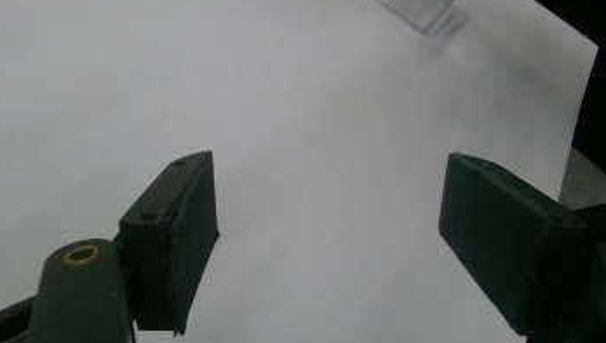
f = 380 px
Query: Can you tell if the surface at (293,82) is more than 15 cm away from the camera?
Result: yep
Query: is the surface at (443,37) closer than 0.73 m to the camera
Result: yep
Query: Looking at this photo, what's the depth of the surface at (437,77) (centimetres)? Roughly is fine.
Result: 31
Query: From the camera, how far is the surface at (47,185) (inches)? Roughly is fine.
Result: 6
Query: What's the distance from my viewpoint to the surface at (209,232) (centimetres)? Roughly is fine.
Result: 10
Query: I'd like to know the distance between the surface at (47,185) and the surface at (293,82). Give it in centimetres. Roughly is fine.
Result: 15
